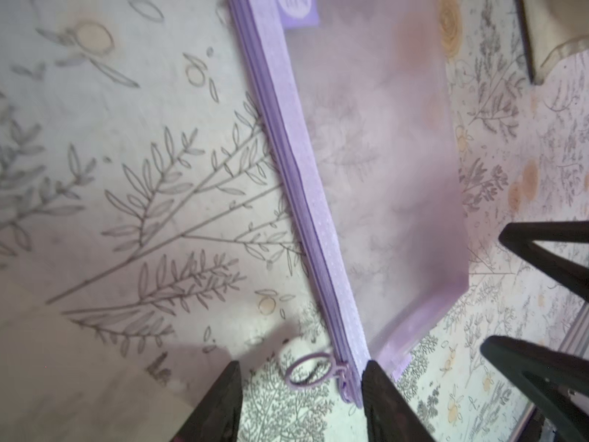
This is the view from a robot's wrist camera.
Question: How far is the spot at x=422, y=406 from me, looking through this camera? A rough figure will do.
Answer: I'd say 160 mm.

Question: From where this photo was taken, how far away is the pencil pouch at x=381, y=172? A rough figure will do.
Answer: The depth is 129 mm.

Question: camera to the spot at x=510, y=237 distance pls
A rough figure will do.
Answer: Its depth is about 151 mm.

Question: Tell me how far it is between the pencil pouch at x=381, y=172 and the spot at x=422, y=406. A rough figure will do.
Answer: Estimated: 151 mm.

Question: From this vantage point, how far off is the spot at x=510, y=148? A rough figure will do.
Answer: Its depth is about 207 mm.

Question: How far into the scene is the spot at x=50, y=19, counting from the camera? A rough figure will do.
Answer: That's 69 mm.

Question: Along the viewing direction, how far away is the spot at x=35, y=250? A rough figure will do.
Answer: 68 mm or so.

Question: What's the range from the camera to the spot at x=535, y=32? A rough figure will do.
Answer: Estimated at 201 mm.

